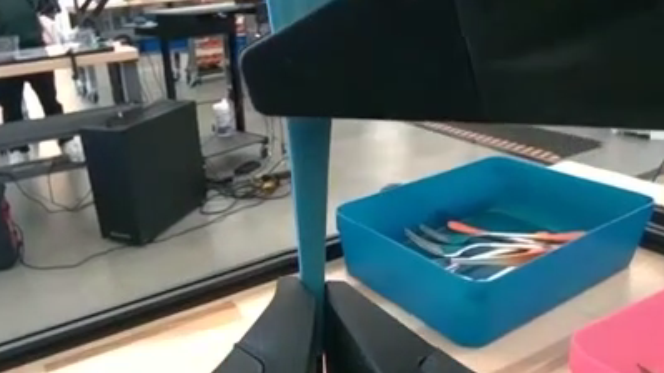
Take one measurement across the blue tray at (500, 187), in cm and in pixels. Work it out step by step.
True size ≈ 27.9 cm
Opposite edges: (371, 287), (650, 200)
Apparent size = √((650 - 371)² + (287 - 200)²) = 292 px
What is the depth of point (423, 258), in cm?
43.2
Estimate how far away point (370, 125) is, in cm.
422.1
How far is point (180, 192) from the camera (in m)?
2.80
